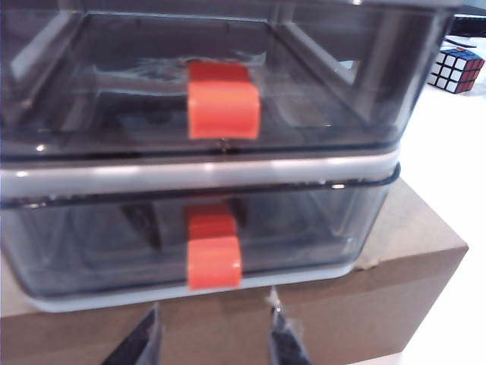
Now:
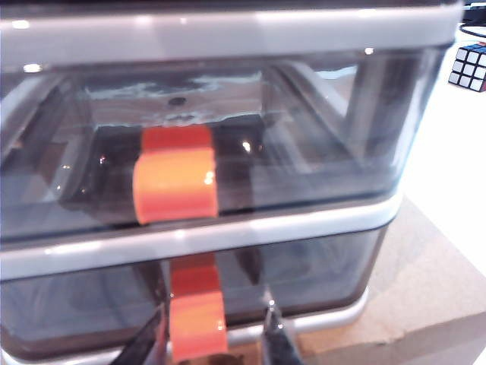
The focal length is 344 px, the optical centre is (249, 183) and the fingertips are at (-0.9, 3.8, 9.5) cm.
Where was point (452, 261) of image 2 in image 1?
[427, 220]
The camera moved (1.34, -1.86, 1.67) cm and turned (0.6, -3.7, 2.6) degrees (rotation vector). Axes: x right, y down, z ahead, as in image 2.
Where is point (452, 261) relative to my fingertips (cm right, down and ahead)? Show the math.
Match in image 1: (427, 220)
Lens distortion: small
With the camera's turn undone = (427, 220) rotated by (-0.6, 3.7, -2.6) degrees = (458, 216)
Disparity in y = 216 - 261 = -45 px
Pixels from centre = 216 - 183 = 33 px
Depth = (focal length × move down - pixels from centre × move ahead) / disparity = (344 × (-1.86) - 33 × 1.67) / (-45) = (-639.84 - 55.11) / (-45) = -694.95 / (-45) = 15.4 cm
Right of the camera = (x - centre x) × depth / focal length = (452 - 249) × 15.4 / 344 = 9.1 cm
Down from the camera = (y - centre y) × depth / focal length = (261 - 183) × 15.4 / 344 = 3.5 cm
From the fingertips = (right, down, depth) - fingertips = (9.1, 3.5, 15.4) - (-0.9, 3.8, 9.5) = (10.0, -0.3, 5.9) cm
If I closed now, would that point be between the fingertips? no
